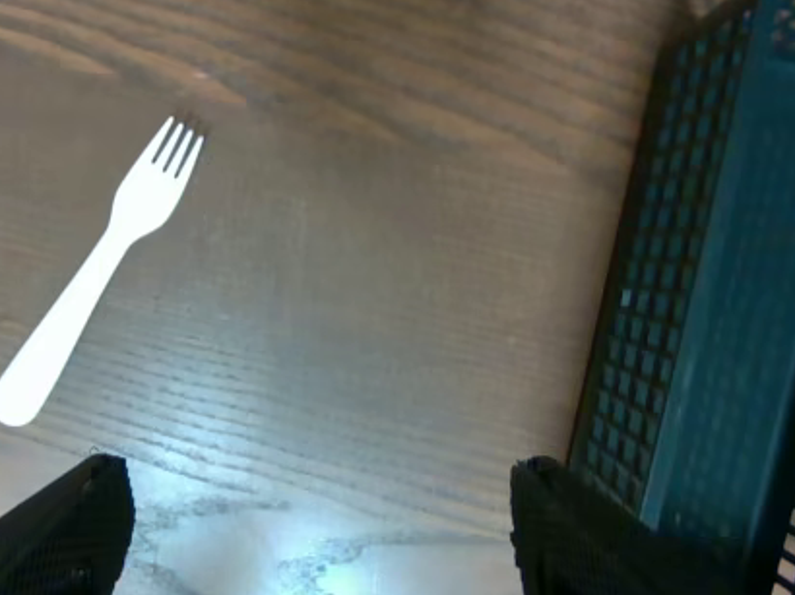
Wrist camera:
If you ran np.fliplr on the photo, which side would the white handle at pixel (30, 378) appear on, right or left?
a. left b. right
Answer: b
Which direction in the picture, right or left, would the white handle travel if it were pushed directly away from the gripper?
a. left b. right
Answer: a
